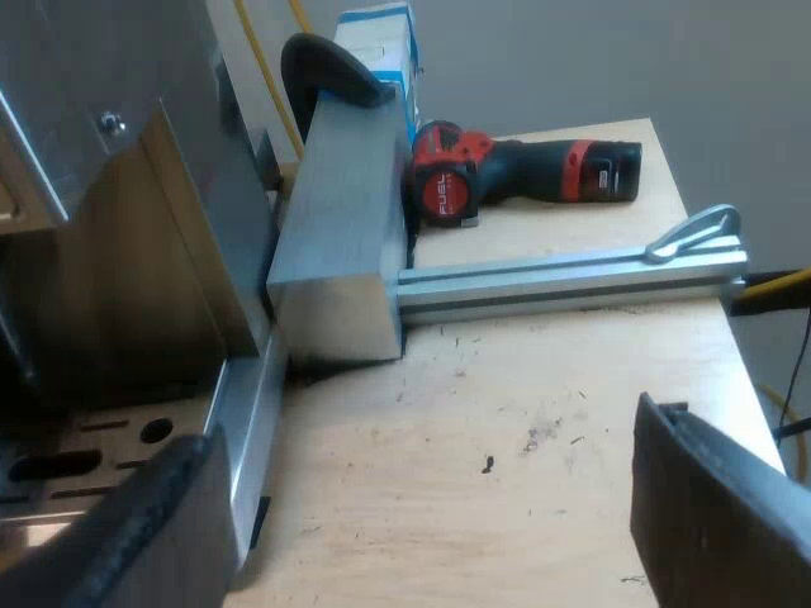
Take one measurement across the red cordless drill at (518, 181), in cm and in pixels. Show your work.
Real size ~ 18.7 cm
Opposite edges: (410, 170), (637, 195)
Size in the image = sqrt((637 - 410)**2 + (195 - 170)**2) = 228 px
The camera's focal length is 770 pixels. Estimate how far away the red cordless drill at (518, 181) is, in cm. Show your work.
Distance from the camera = focal length * real size / size in the image = 770 * 18.7 / 228 = 63.2 cm
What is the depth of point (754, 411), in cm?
46.2
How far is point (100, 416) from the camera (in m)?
0.470
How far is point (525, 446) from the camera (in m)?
0.470
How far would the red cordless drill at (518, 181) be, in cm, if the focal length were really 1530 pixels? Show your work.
Distance from the camera = focal length * real size / size in the image = 1530 * 18.7 / 228 = 125.5 cm
